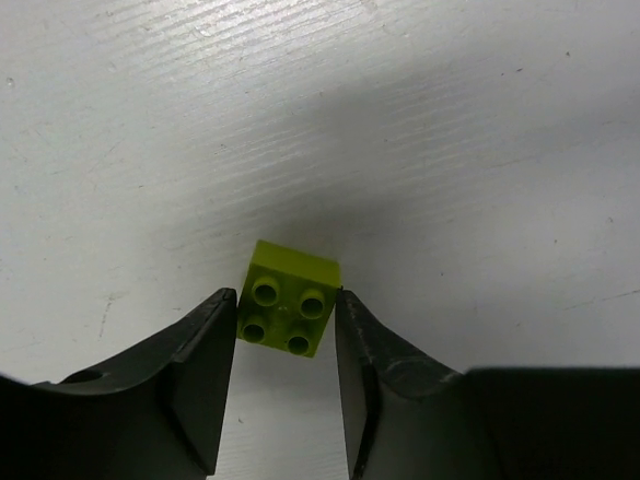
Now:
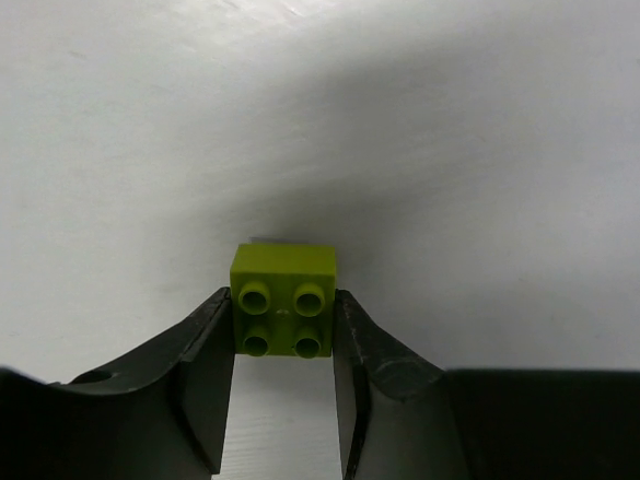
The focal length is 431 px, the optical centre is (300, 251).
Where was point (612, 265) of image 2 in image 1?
[525, 258]
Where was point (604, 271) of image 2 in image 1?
[519, 265]
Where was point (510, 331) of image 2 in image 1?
[441, 325]
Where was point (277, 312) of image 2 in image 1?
moved
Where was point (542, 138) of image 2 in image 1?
[447, 145]
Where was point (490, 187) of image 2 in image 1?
[407, 191]
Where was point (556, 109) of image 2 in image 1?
[457, 119]
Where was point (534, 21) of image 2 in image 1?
[428, 43]
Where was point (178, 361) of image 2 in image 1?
on the gripper
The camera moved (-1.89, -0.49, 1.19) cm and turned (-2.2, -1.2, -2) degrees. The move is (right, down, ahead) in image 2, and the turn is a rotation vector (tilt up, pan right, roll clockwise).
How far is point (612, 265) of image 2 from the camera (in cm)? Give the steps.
In image 1: (525, 258)
Lens distortion: small
Corrected for the turn = (525, 258) rotated by (2.2, 1.2, 2) degrees = (536, 250)
Shift in x = 536 − 612 = -76 px
Pixels from centre = 536 − 300 = 236 px
Depth = (focal length × move right − pixels from centre × move ahead) / shift = (431 × (-1.89) − 236 × 1.19) / (-76) = (-814.59 − 280.84) / (-76) = -1095.43 / (-76) = 14.4 cm
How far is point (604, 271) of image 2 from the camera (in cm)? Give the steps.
In image 1: (519, 265)
Lens distortion: small
Corrected for the turn = (519, 265) rotated by (2.2, 1.2, 2) degrees = (530, 256)
Shift in x = 530 − 604 = -74 px
Pixels from centre = 530 − 300 = 230 px
Depth = (focal length × move right − pixels from centre × move ahead) / shift = (431 × (-1.89) − 230 × 1.19) / (-74) = (-814.59 − 273.7) / (-74) = -1088.29 / (-74) = 14.7 cm
